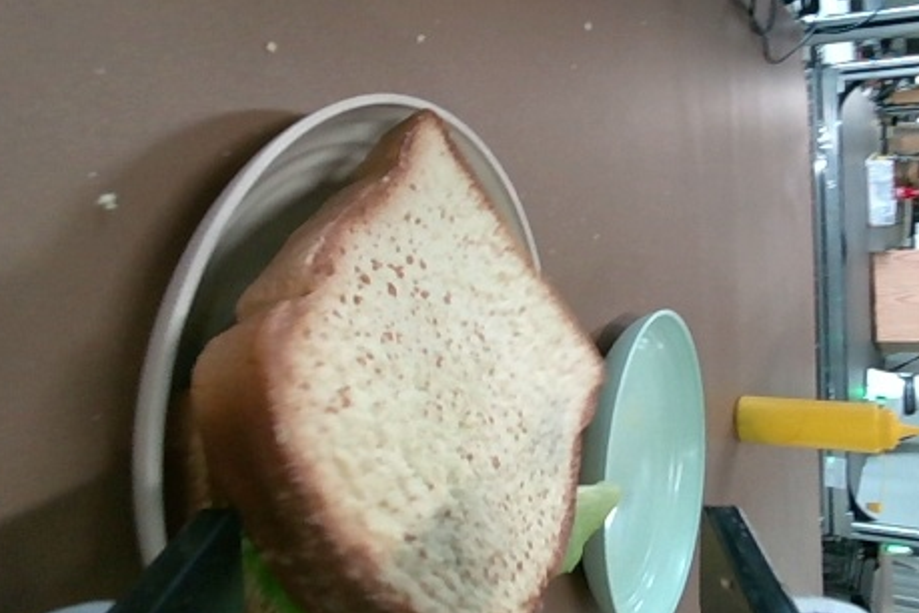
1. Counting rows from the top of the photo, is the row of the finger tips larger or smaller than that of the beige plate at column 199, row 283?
larger
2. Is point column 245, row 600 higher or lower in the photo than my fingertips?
lower
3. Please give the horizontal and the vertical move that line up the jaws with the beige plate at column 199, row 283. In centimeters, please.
7 centimeters left / 4 centimeters up
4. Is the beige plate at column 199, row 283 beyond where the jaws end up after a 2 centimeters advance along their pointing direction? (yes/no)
yes
